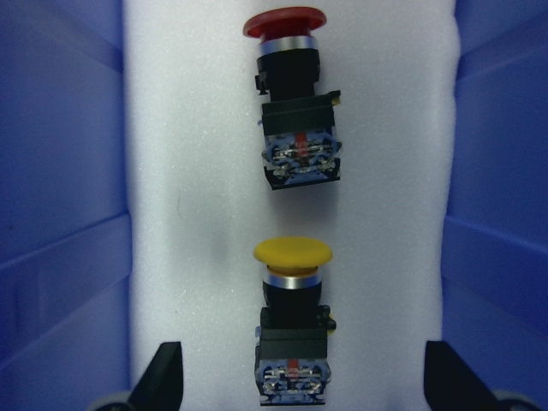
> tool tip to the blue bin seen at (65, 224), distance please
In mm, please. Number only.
107
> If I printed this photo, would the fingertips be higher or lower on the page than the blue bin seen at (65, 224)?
lower
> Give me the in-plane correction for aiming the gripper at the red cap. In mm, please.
8 to the left and 135 up
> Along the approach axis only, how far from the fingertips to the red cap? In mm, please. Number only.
25
